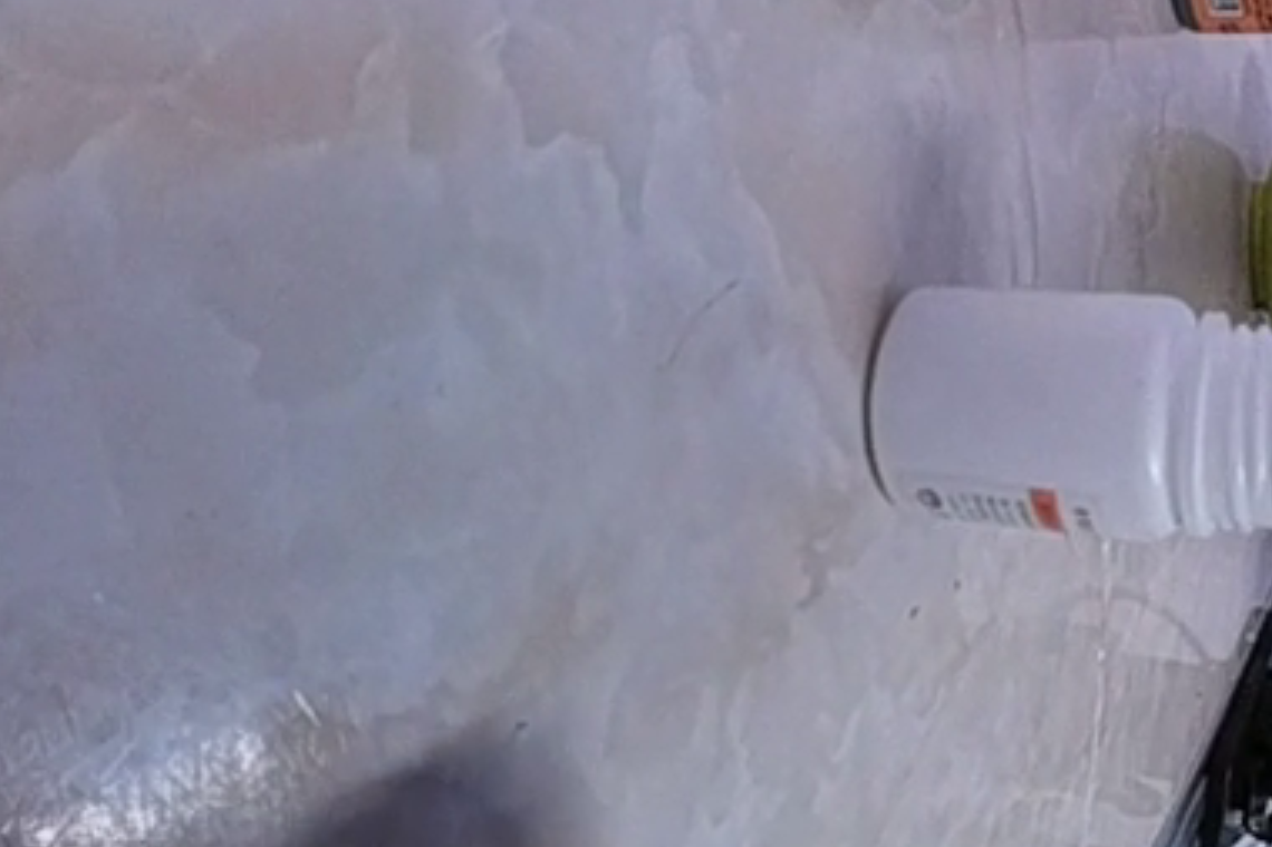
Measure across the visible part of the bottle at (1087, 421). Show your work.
Physical size ≈ 3.0 cm
Edges: (1083, 532), (1092, 294)
Size in pixels = √((1092 - 1083)² + (532 - 294)²) = 238 px
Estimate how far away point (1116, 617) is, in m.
0.287
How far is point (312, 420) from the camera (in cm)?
8.5
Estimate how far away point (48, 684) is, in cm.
6.9
